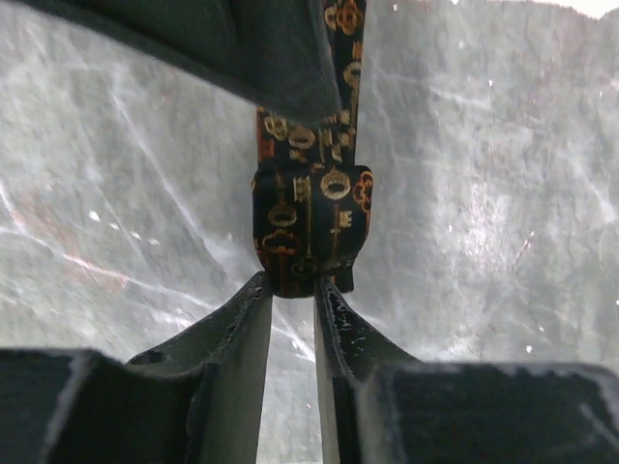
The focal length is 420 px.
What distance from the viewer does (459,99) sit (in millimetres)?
175

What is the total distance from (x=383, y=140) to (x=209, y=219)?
0.085 metres

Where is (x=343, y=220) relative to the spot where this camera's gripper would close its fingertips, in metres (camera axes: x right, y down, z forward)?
(0.017, -0.022, -0.008)

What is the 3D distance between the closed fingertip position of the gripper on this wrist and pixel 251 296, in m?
0.035

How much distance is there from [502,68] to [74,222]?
0.200 m

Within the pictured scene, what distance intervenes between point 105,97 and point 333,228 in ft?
0.393

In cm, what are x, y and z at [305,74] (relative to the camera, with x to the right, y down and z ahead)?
(-0.1, -4.2, 11.2)

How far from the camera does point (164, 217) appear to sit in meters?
0.189

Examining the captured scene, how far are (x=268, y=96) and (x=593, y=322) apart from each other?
0.179 metres

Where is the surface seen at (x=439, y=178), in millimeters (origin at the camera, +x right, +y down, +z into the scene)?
(56, -23, 181)

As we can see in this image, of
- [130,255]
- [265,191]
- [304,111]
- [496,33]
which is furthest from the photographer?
[130,255]

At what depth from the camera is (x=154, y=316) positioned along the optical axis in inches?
7.80

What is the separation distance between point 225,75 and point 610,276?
0.609 ft

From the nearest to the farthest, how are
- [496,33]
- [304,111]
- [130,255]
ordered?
[304,111] → [496,33] → [130,255]

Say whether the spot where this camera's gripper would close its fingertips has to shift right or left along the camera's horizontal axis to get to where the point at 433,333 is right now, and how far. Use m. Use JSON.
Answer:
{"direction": "right", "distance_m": 0.064}

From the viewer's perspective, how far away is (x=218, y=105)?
0.590 ft

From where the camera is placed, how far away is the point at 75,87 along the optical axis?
0.181 m

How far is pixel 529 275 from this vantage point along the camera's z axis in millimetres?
187

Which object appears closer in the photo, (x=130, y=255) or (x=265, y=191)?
(x=265, y=191)

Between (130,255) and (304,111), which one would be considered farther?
(130,255)

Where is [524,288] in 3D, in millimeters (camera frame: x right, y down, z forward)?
(98, 26, 188)

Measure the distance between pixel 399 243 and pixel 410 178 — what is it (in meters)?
0.029

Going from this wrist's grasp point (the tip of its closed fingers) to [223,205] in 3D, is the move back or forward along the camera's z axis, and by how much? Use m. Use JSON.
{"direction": "forward", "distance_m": 0.038}

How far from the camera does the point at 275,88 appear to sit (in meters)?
0.110

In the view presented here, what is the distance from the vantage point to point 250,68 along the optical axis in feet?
0.345

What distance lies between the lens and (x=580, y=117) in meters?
0.174

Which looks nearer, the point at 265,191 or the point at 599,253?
the point at 265,191
